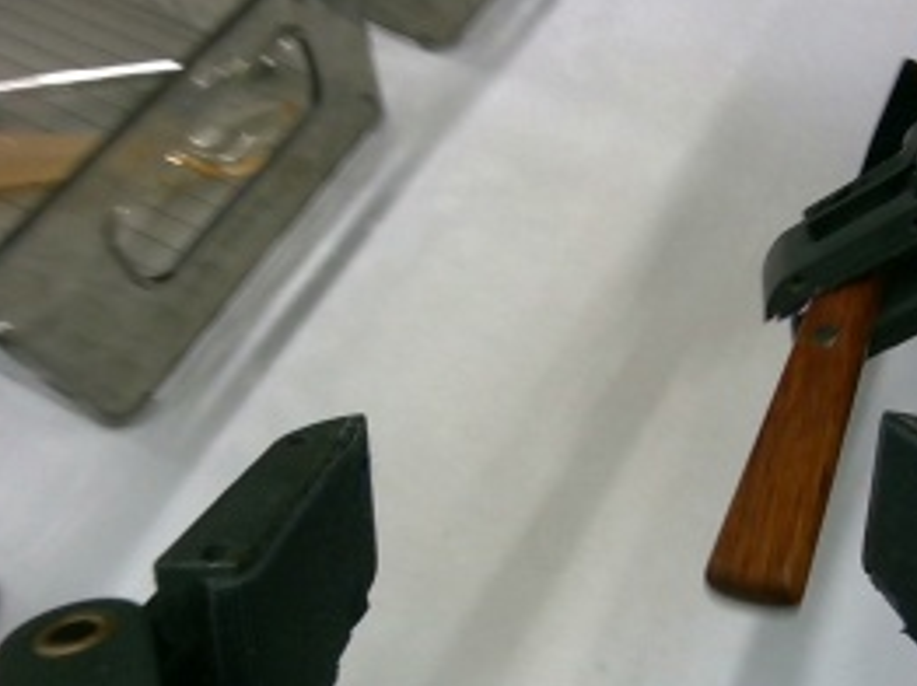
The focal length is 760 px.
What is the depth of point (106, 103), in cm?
27.9
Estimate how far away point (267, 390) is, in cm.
23.4
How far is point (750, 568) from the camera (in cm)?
13.4
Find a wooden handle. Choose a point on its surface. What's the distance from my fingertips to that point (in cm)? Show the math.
Where the fingertips would meet: pixel (628, 461), depth ~ 11.4 cm
Wooden handle: pixel (778, 509), depth ~ 13.9 cm
Ahead = object depth - fingertip depth = 13.9 - 11.4 = 2.5 cm
Right of the fingertips ~ 3.0 cm
Down from the fingertips ~ 1.1 cm
Total distance = sqrt(ahead**2 + right**2 + down**2) = sqrt(2.5**2 + 3.0**2 + 1.1**2) = 4.1 cm
